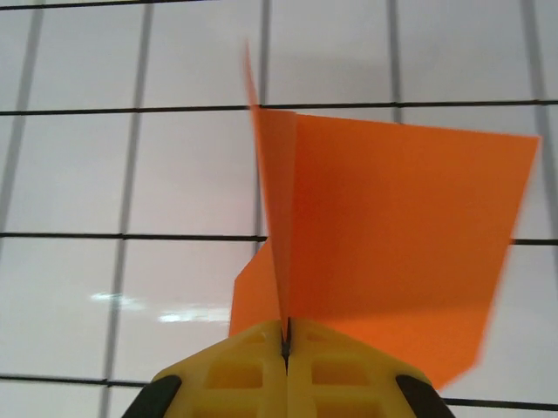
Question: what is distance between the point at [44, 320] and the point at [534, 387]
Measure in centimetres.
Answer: ~32.8 centimetres.

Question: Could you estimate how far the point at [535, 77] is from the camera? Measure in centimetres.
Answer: ~24.8 centimetres.

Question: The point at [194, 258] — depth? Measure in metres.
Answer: ~0.243 metres.

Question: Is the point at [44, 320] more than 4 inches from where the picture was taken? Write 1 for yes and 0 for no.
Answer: 1

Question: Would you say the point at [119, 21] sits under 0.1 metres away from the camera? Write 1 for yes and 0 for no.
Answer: 0

